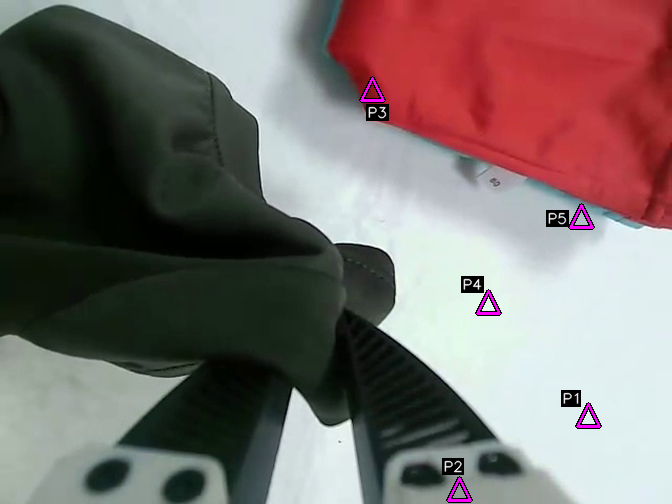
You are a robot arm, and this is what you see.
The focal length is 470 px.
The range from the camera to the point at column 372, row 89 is 17.7 cm.
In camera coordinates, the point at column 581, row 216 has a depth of 23.2 cm.
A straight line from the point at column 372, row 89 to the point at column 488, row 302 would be 11.1 cm long.
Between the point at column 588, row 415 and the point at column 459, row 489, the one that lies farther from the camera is the point at column 588, row 415.
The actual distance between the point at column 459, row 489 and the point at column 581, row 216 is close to 19.5 cm.
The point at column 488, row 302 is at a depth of 22.2 cm.
